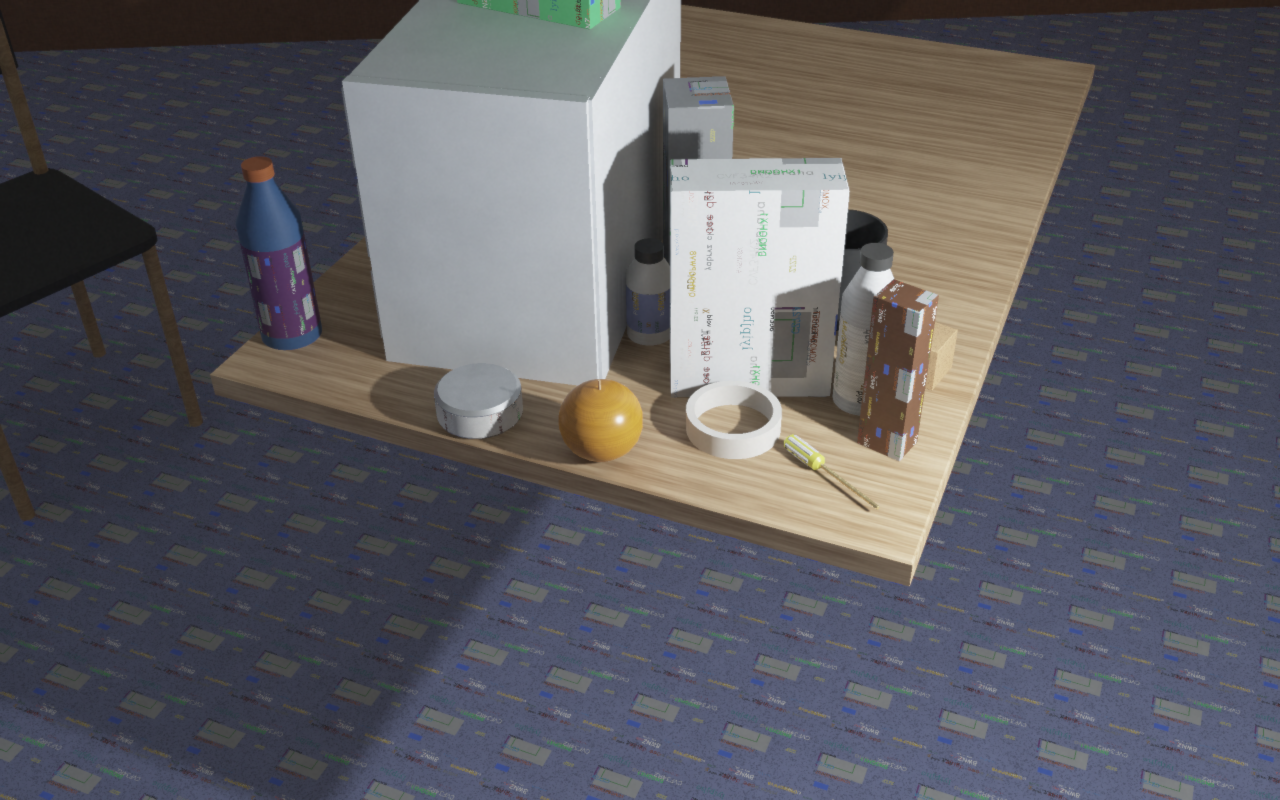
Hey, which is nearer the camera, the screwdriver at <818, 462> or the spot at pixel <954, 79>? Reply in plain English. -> Pretty sure it's the screwdriver at <818, 462>.
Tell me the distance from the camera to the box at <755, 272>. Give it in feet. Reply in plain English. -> Roughly 4.1 feet.
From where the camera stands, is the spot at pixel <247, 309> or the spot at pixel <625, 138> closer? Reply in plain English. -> The closer one is the spot at pixel <625, 138>.
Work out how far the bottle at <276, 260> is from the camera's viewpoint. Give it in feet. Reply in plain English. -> Estimated at 4.4 feet.
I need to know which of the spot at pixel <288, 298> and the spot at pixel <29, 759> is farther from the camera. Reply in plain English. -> My answer is the spot at pixel <29, 759>.
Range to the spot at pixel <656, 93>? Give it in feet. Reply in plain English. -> Roughly 4.7 feet from the viewpoint.
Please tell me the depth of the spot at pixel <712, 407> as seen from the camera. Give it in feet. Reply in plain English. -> It's roughly 4.4 feet from the lens.
